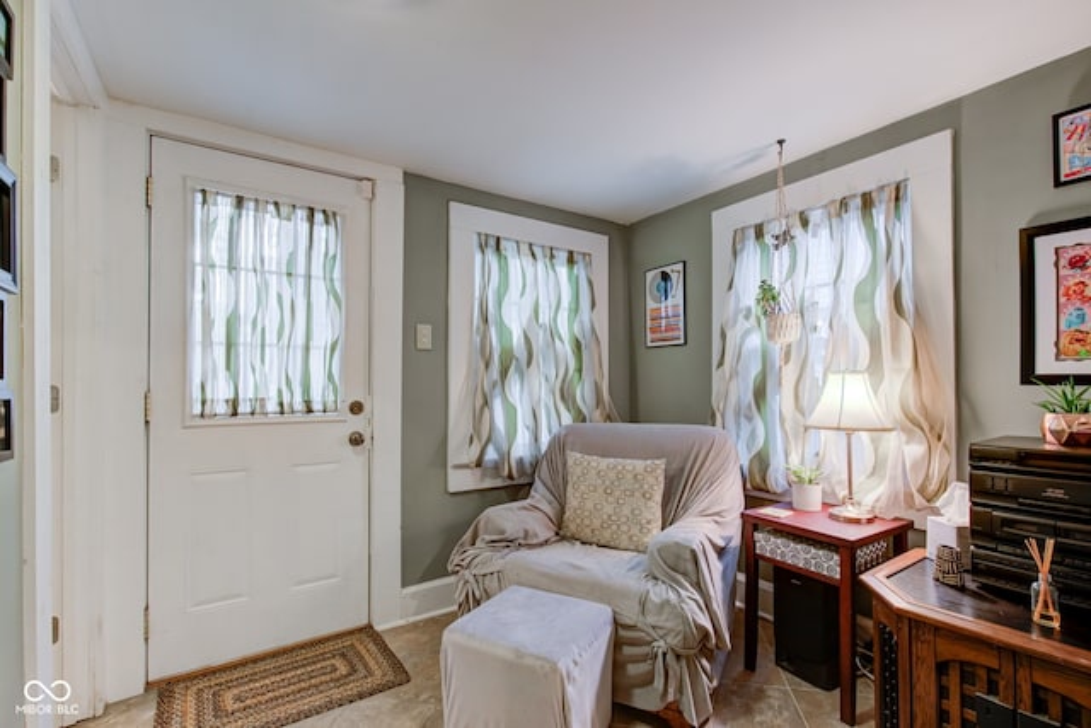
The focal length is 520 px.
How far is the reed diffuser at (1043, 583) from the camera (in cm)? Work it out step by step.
Edges: (1046, 538), (1053, 630)
Real span ≈ 23.2 cm
Span in the image = √((1053 − 1046)² + (630 − 538)²) = 92 px
Depth = focal length × real span / span in the image = 520 × 23.2 / 92 = 131.1 cm
